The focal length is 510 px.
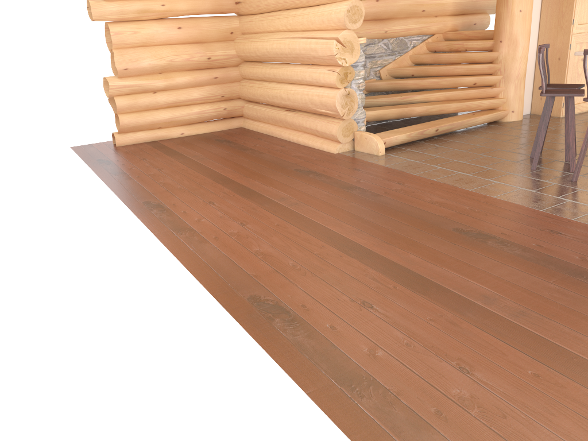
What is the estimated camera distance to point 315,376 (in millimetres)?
2625

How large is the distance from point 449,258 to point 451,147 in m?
3.64

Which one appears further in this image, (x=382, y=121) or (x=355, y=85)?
(x=382, y=121)

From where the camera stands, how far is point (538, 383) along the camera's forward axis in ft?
8.10

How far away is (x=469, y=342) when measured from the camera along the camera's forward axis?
2.82m

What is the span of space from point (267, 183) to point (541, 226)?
2.98m

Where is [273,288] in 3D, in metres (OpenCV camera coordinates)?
(-0.15, 0.47, 3.55)

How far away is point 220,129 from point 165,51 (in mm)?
1656

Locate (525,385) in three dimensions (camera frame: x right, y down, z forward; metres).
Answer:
(1.12, 0.80, 2.47)

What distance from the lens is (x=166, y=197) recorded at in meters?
5.71

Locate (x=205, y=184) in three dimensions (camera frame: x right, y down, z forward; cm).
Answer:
(-106, -43, 611)

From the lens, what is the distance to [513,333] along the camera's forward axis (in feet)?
9.42

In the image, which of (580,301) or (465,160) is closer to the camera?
(580,301)

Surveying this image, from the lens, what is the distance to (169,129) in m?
9.00

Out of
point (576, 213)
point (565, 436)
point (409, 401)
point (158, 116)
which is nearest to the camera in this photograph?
point (565, 436)

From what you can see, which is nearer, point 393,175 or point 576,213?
point 576,213

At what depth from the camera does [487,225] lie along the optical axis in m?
4.37

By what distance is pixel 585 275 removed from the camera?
3445mm

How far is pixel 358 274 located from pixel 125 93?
20.8 ft

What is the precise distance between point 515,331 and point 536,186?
2.84m

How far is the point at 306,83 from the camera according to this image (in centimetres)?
752

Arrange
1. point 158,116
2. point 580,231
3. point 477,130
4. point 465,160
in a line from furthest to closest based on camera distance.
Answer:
point 158,116 → point 477,130 → point 465,160 → point 580,231

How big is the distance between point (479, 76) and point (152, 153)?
549 centimetres
